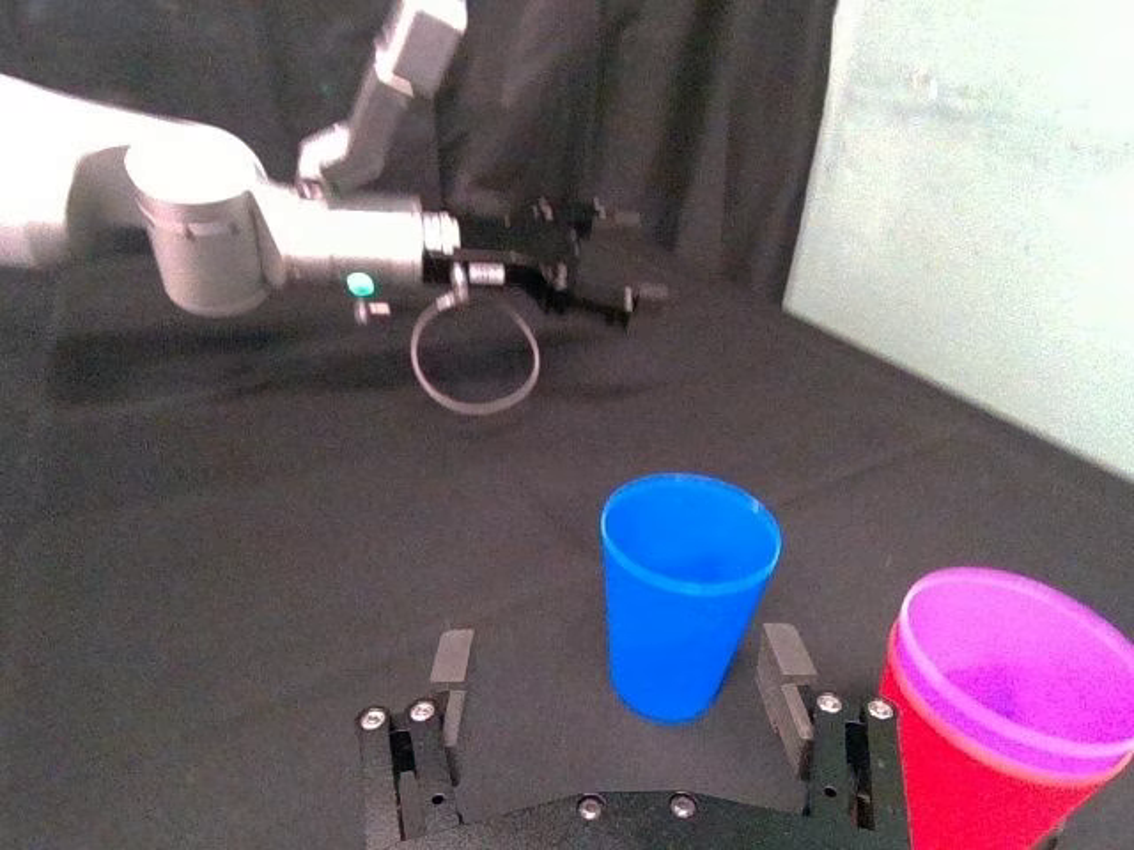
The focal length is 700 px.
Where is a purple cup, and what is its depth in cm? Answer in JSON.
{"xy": [1010, 670], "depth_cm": 22.5}
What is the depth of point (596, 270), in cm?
73.5
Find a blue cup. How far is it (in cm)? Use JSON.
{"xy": [690, 594], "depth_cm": 22.4}
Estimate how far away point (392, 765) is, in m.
0.143
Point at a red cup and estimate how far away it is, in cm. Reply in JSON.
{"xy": [957, 794], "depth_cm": 19.0}
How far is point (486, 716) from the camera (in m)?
0.274
